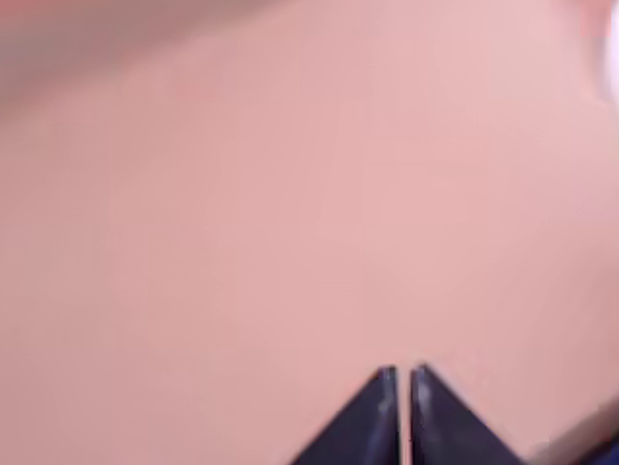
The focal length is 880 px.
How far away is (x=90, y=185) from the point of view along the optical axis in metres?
0.208

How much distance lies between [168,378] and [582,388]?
10.4 cm

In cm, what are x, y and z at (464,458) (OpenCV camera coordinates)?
(1.7, 2.5, 9.9)

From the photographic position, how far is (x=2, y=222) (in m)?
0.202

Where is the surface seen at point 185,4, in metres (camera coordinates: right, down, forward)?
(-0.029, -0.054, 0.211)

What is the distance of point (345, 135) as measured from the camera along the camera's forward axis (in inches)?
8.87

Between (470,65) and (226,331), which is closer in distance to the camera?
(226,331)

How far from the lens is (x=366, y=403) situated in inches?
4.58

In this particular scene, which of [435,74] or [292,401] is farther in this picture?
[435,74]

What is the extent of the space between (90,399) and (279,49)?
0.096 m

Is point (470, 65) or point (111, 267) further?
point (470, 65)

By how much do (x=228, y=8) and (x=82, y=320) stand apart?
0.271 ft

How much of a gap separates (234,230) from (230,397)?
0.039m

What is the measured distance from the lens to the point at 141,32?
20.8cm

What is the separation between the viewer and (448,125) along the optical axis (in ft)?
0.762

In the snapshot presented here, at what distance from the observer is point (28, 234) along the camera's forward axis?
20.3 cm

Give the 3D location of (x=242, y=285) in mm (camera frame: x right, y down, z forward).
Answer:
(-16, 12, 211)

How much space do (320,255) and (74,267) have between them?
5.7 cm

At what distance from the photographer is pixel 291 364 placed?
210mm

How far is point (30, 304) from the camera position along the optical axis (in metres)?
0.201

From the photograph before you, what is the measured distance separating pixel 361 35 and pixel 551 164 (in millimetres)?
63
